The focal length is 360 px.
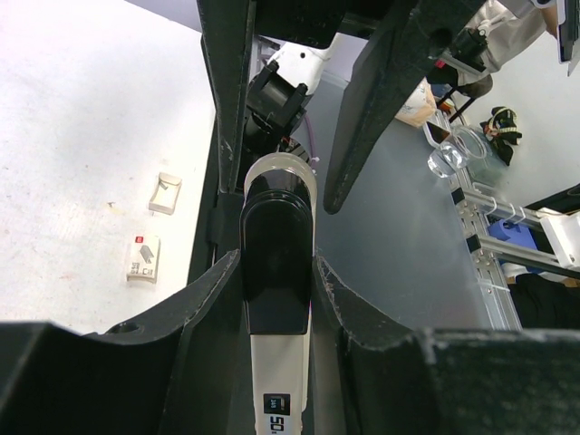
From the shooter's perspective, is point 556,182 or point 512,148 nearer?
point 556,182

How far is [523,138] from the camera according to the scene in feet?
7.105

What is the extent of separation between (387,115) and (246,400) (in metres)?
0.111

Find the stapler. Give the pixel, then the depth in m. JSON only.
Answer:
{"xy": [277, 273], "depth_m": 0.118}

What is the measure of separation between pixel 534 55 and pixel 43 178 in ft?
8.887

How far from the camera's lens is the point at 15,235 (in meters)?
0.372

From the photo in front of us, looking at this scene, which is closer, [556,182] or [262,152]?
[262,152]

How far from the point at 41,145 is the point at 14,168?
4.3 centimetres

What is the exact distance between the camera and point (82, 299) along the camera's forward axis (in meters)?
0.370

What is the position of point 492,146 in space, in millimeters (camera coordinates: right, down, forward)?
(1295, -476, 2238)

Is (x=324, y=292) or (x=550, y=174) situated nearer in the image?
(x=324, y=292)

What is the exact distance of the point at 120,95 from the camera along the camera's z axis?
0.521m

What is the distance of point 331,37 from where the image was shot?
0.163 m

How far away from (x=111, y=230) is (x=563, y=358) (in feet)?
1.478

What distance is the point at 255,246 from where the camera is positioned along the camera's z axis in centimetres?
13.5

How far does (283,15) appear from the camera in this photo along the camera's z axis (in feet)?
0.502

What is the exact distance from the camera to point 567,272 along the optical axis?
0.808 meters

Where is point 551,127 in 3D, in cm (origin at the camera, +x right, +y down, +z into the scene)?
(151.7, -54.3, 202.9)
